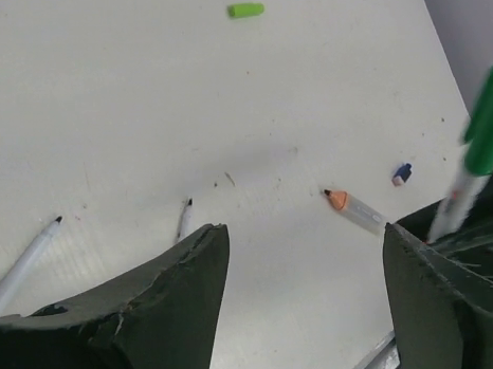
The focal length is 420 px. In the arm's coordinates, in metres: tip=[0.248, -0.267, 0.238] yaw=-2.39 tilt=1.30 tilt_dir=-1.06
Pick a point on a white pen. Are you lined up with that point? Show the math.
White pen: pixel (3, 292)
Going straight down, the gripper lands at: (121, 279)
Gap right in the picture ≈ -0.072 m
Gap up in the picture ≈ -0.013 m
Picture right, in the arm's axes = (cos(yaw), sin(yaw)) = (cos(-2.39), sin(-2.39)) = (-0.731, -0.683)
Picture up, in the arm's axes = (-sin(yaw), cos(yaw)) = (0.683, -0.731)
Move = gap right · picture right + gap up · picture up = -0.072 · (-0.731, -0.683) + (-0.013) · (0.683, -0.731) = (0.044, 0.059) m
Goal = tip + move = (0.248, -0.267) + (0.044, 0.059) = (0.292, -0.208) m
Length of the move = √(0.044² + 0.059²) = 0.074 m
Lined up (within 0.02 m)? 0.074 ≥ 0.02, so no
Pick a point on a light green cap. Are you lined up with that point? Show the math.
Light green cap: pixel (241, 10)
Going straight down, the gripper lands at: (121, 279)
Gap right in the picture ≈ 0.074 m
Gap up in the picture ≈ 0.280 m
Picture right, in the arm's axes = (cos(yaw), sin(yaw)) = (cos(-2.39), sin(-2.39)) = (-0.731, -0.683)
Picture up, in the arm's axes = (-sin(yaw), cos(yaw)) = (0.683, -0.731)
Move = gap right · picture right + gap up · picture up = 0.074 · (-0.731, -0.683) + 0.280 · (0.683, -0.731) = (0.137, -0.255) m
Goal = tip + move = (0.248, -0.267) + (0.137, -0.255) = (0.385, -0.522) m
Length of the move = √(0.137² + (-0.255)²) = 0.289 m
Lined up (within 0.02 m)? 0.289 ≥ 0.02, so no
